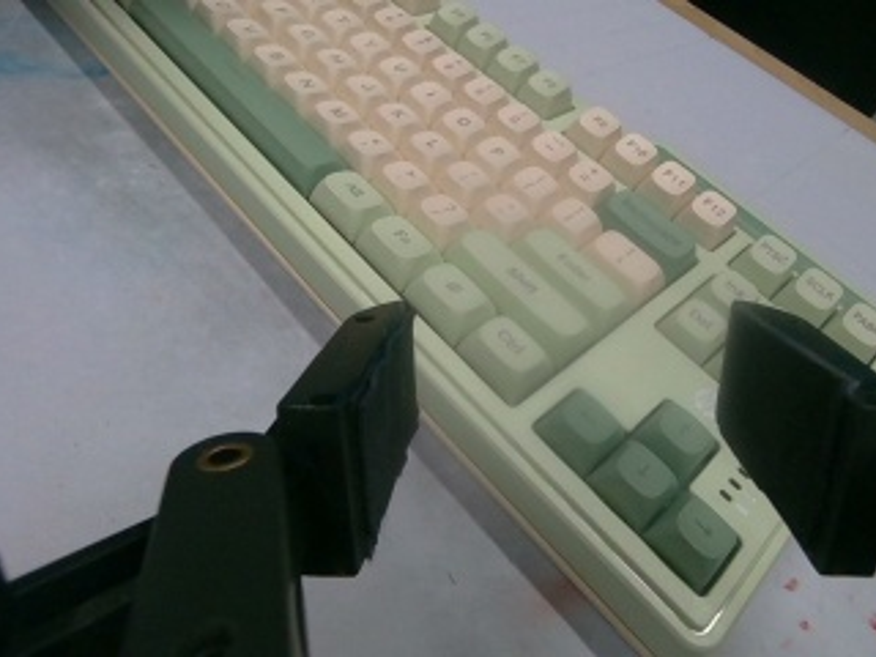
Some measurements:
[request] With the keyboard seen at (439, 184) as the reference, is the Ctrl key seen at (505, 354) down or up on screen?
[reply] down
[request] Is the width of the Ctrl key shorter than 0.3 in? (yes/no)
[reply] no
